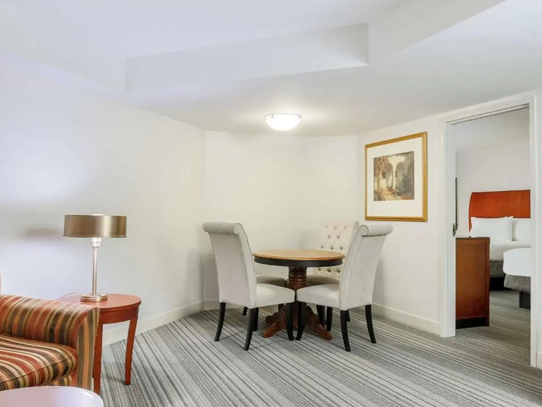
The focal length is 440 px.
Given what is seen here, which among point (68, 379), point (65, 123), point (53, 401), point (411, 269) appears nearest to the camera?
point (53, 401)

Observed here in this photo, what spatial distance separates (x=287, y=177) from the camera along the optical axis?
564 centimetres

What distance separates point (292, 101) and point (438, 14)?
1.60 m

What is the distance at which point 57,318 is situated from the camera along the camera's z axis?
2.26m

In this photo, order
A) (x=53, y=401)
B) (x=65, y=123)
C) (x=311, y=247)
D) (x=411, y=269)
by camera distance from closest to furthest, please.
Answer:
(x=53, y=401) < (x=65, y=123) < (x=411, y=269) < (x=311, y=247)

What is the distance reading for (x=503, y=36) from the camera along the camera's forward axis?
8.31 feet

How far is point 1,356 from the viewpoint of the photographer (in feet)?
6.41

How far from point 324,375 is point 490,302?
3.49 meters

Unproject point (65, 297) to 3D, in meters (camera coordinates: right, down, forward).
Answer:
(-1.42, 0.65, 2.94)

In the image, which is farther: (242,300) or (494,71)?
(242,300)

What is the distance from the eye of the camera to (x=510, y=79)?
3.29 m

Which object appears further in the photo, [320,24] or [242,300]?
[242,300]

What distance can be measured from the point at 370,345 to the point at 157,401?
203cm

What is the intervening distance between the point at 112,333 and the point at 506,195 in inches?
256

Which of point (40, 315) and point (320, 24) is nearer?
point (40, 315)

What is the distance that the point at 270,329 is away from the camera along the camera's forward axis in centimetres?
411

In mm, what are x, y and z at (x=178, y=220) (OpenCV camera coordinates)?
(-1012, 193, 4724)

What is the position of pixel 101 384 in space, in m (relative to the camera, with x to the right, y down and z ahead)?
(-1.12, 1.20, 2.80)

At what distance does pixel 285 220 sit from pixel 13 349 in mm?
3879

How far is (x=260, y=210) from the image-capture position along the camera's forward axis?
5.47 m

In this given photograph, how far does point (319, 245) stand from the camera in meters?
5.36

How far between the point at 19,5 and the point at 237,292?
104 inches

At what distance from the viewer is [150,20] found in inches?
118
